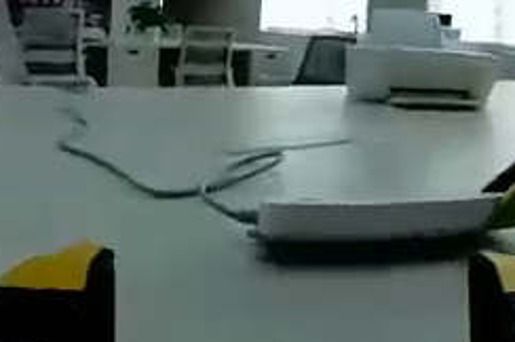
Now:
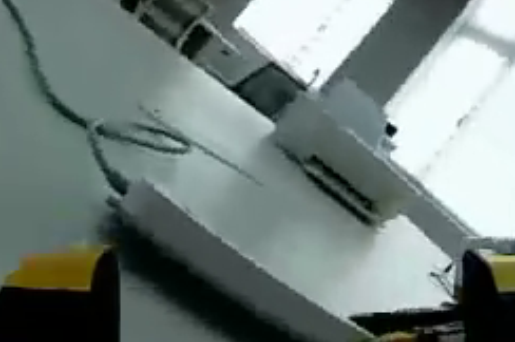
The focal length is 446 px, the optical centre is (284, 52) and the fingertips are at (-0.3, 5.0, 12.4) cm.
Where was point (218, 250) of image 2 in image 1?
[348, 210]
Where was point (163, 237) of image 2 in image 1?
[303, 229]
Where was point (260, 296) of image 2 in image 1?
[403, 221]
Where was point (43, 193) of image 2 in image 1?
[198, 260]
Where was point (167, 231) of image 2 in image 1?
[305, 225]
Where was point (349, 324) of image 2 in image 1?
[483, 197]
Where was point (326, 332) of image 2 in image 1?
[468, 215]
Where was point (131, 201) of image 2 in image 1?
[265, 223]
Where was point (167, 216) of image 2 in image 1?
[296, 215]
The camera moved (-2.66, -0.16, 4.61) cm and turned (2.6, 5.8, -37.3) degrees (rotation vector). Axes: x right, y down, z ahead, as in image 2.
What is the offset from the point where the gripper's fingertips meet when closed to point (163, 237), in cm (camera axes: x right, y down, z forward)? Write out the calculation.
Match in image 1: (303, 229)
Lens distortion: too large to triangulate
Depth: about 24.0 cm
Right of the camera: about -7.1 cm
Down from the camera: about 10.9 cm
Offset = (right, down, depth) - fingertips = (-7.1, 10.9, 24.0) - (-0.3, 5.0, 12.4) = (-6.8, 5.9, 11.6) cm
Between the fingers? no
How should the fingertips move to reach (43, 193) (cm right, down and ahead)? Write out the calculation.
Match in image 1: (198, 260)
Lens distortion: too large to triangulate
Depth: about 22.8 cm
Right of the camera: about -14.4 cm
Down from the camera: about 8.4 cm
Offset = (right, down, depth) - fingertips = (-14.4, 8.4, 22.8) - (-0.3, 5.0, 12.4) = (-14.1, 3.4, 10.4) cm
Between the fingers? no
